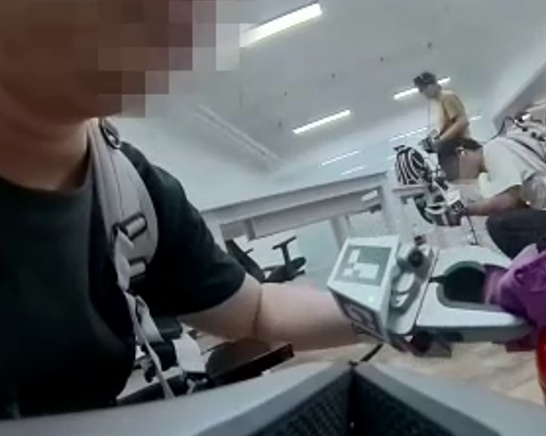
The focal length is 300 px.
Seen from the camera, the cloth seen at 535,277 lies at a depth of 15.1 cm.
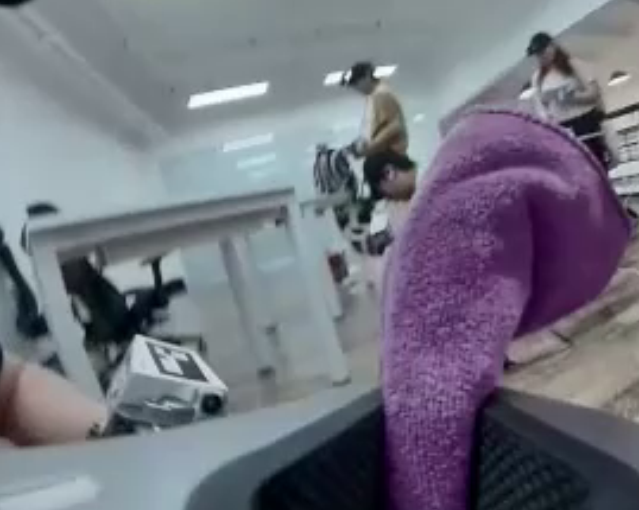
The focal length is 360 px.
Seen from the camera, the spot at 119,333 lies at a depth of 201.0 cm.
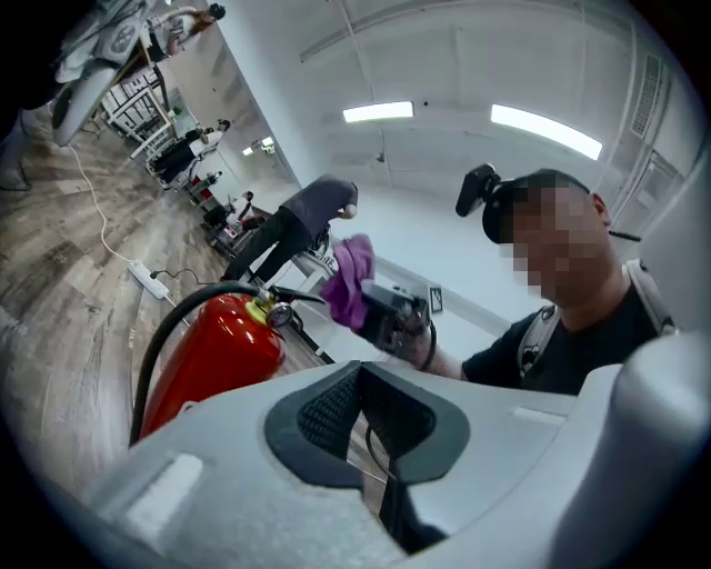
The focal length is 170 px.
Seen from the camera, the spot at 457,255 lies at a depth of 194.3 cm.
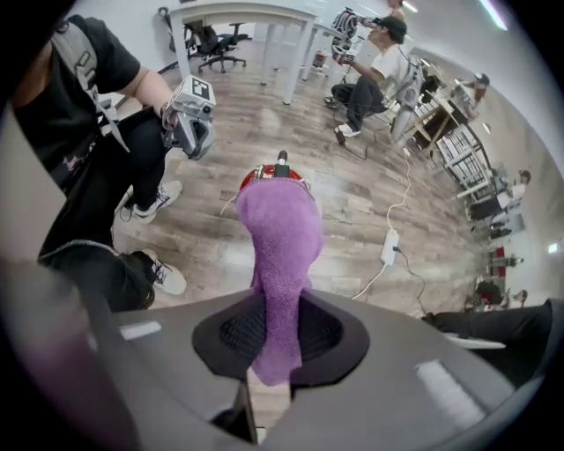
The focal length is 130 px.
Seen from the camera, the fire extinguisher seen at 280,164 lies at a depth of 17.0 cm.
